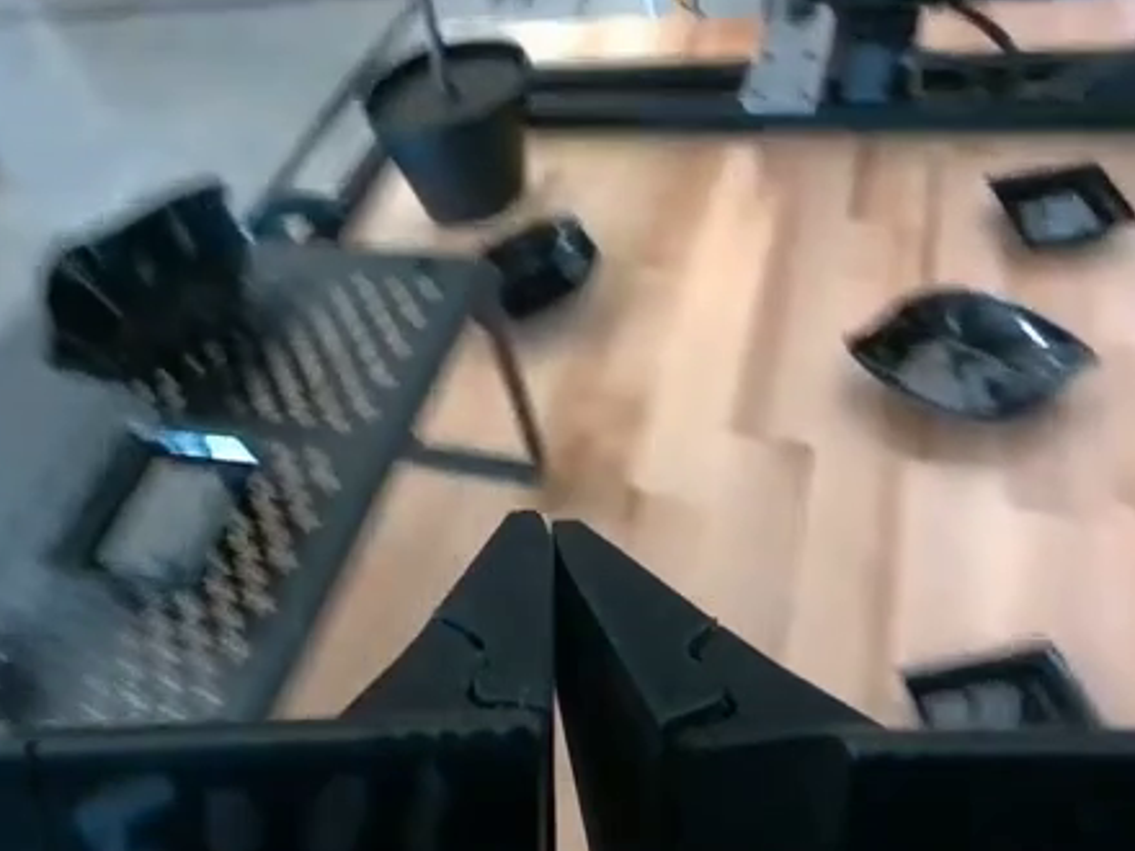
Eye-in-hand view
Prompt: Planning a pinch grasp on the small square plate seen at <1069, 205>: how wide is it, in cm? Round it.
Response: 6 cm

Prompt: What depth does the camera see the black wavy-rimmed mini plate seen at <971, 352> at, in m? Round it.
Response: 0.42 m

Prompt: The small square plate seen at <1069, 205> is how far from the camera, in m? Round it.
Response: 0.48 m

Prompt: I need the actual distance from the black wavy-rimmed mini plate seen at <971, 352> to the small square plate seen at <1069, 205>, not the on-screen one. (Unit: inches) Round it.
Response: 6 in

